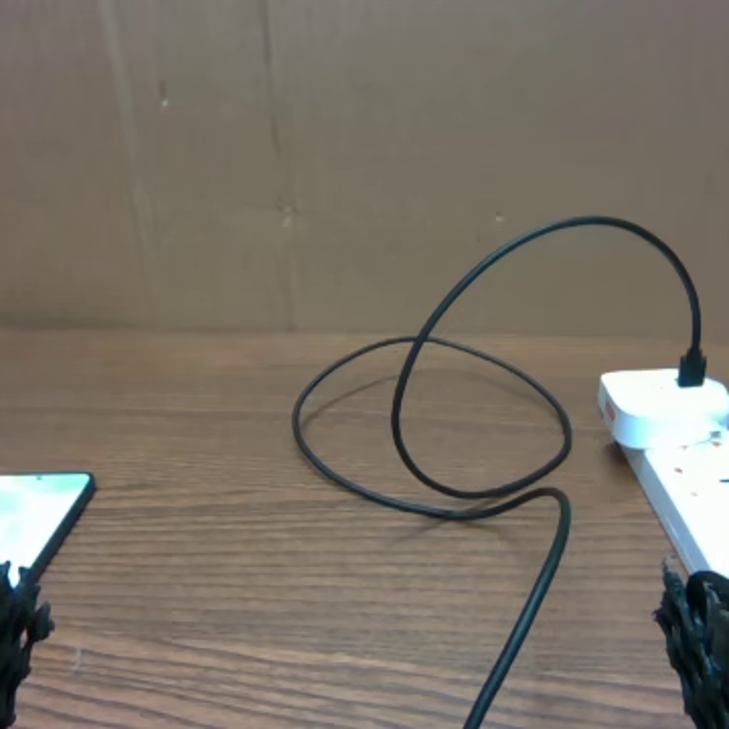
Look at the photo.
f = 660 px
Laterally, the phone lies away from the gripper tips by 0.21m to the left.
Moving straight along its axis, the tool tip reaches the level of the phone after 0.25m.
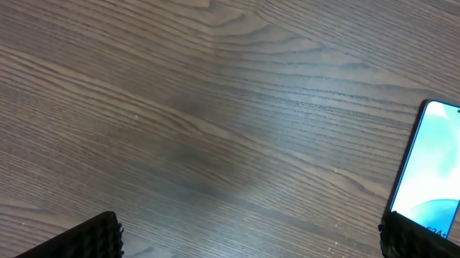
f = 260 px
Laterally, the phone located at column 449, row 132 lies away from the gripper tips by 0.23m to the right.
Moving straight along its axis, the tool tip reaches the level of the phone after 0.19m.
